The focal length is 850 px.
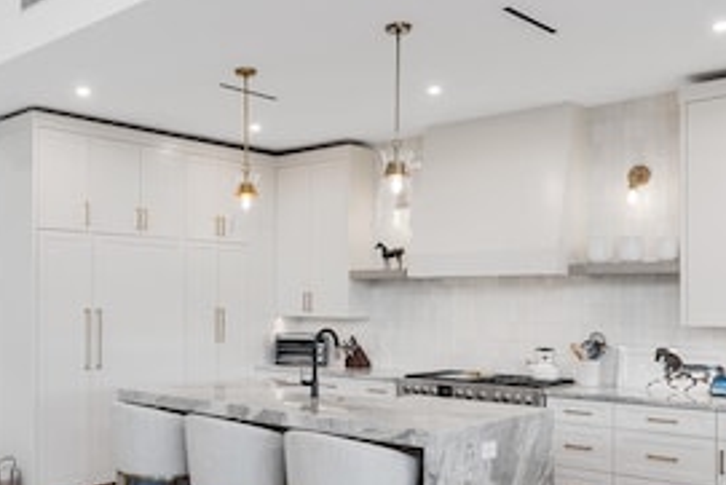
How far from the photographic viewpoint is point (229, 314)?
6588 mm

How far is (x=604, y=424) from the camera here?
16.7 feet

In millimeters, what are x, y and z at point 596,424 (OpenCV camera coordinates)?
(1354, 1091, 5123)

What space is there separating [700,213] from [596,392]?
1194 millimetres

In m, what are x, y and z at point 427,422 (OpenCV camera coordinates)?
(0.25, 0.73, 3.40)

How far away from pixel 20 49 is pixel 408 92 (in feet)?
7.38

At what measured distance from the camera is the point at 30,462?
526 centimetres

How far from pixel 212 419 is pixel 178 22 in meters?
1.79

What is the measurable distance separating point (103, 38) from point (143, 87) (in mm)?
932

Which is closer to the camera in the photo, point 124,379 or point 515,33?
point 515,33

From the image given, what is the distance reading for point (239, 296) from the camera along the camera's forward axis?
6700 millimetres

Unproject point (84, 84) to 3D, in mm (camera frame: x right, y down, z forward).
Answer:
(-1638, -917, 4873)

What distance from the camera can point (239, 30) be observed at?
3997 mm

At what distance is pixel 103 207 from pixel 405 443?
10.9 ft

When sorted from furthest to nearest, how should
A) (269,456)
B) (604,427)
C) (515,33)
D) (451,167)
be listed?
(451,167) > (604,427) > (515,33) > (269,456)

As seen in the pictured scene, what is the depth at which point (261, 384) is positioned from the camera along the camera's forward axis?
4.61 metres

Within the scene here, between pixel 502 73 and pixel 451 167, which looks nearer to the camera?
pixel 502 73

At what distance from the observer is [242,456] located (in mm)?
3544

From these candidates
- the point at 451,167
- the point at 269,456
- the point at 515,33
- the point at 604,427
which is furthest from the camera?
the point at 451,167

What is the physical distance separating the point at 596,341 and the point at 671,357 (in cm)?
45

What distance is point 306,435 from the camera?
3.29m

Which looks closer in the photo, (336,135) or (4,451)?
(4,451)

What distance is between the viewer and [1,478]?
5232 millimetres
